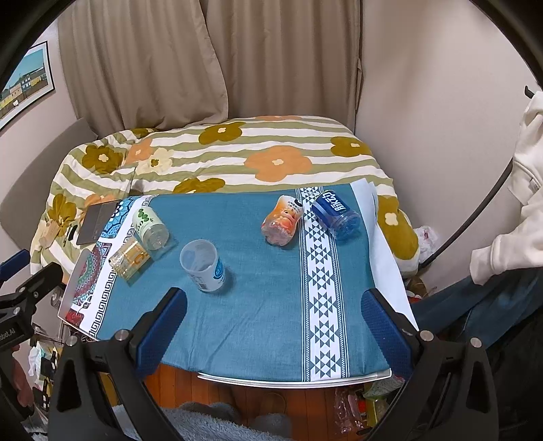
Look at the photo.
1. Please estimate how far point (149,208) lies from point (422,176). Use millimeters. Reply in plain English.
The segment joining point (149,208) and point (422,176) has a length of 1008 millimeters.
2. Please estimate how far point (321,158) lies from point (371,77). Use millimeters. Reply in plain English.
The segment joining point (321,158) and point (371,77) has a length of 720 millimeters.
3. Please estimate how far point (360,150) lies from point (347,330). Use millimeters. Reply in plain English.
The segment joining point (360,150) and point (347,330) has a length of 902 millimeters.
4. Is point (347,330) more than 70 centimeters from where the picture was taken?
No
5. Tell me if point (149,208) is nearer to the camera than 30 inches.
Yes
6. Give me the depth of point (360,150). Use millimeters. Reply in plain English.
The range from the camera to point (360,150) is 919 millimeters.
